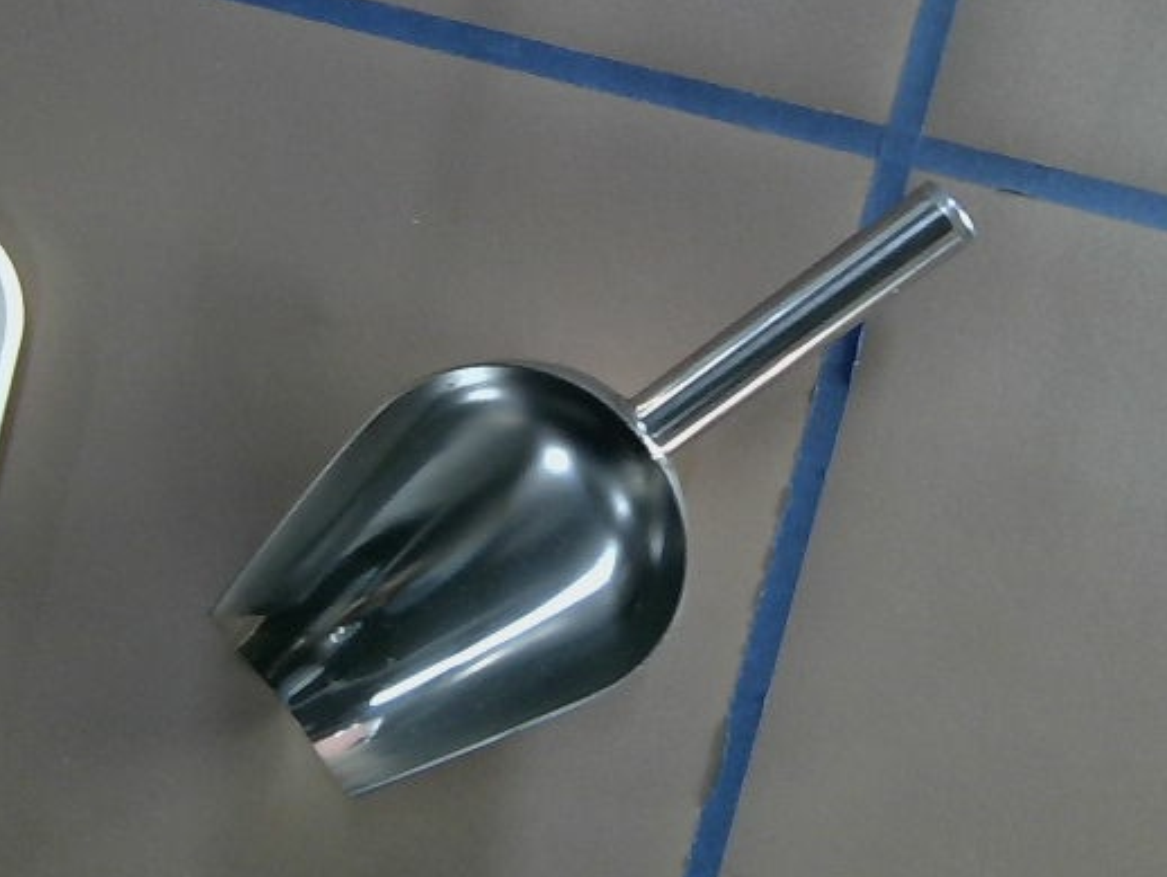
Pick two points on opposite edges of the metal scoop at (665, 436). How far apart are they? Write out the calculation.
Physical size ≈ 23.5 cm
Endpoints: (275, 689), (965, 242)
Size in pixels = √((965 - 275)² + (689 - 242)²) = 822 px
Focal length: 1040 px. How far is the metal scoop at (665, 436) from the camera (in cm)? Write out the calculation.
Depth = focal length · physical size / size in pixels = 1040 · 23.5 / 822 = 29.7 cm
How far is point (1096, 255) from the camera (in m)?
0.30
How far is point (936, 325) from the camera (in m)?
0.31
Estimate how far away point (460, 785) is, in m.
0.32
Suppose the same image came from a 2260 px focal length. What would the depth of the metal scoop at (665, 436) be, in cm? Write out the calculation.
Depth = focal length · physical size / size in pixels = 2260 · 23.5 / 822 = 64.6 cm
